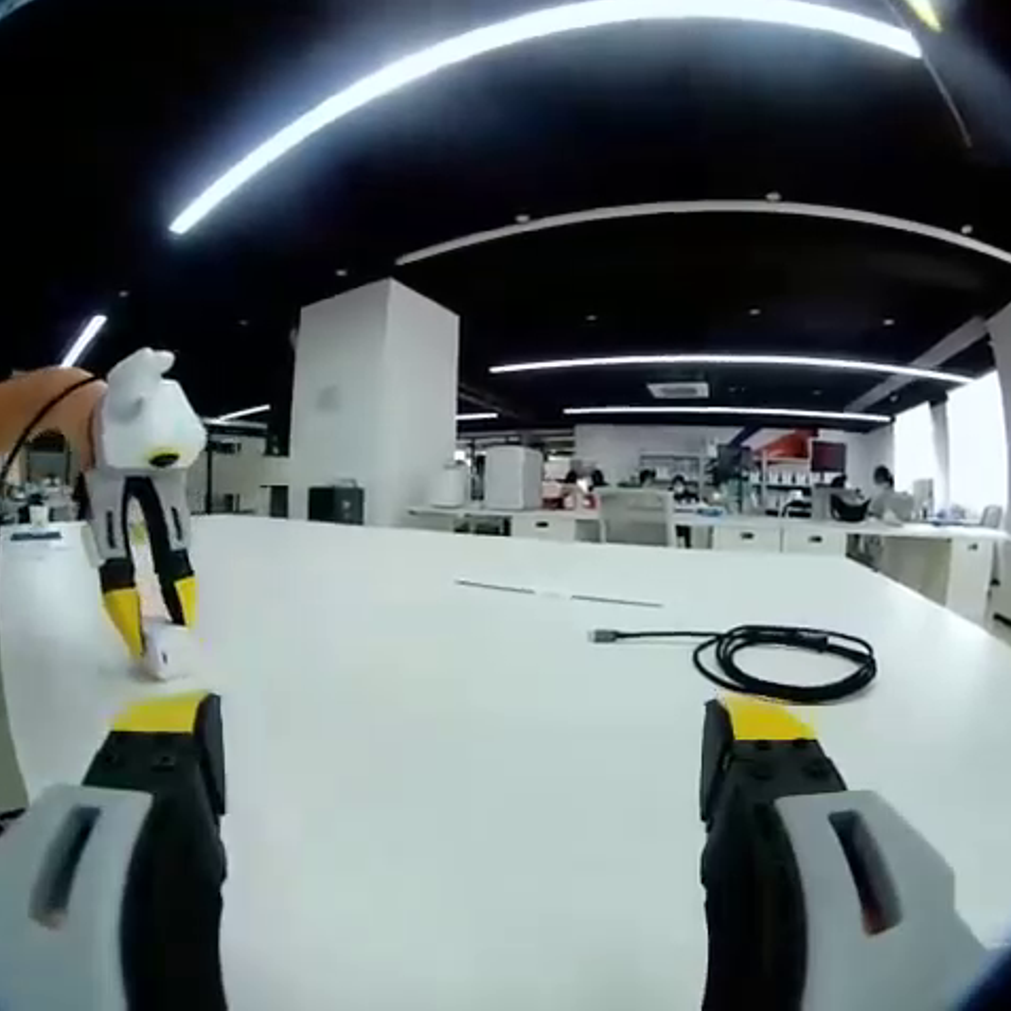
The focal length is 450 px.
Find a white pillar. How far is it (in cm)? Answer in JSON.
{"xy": [378, 348], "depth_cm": 334.9}
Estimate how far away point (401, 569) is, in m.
0.767
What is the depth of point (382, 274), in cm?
335.4
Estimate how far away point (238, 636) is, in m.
0.369
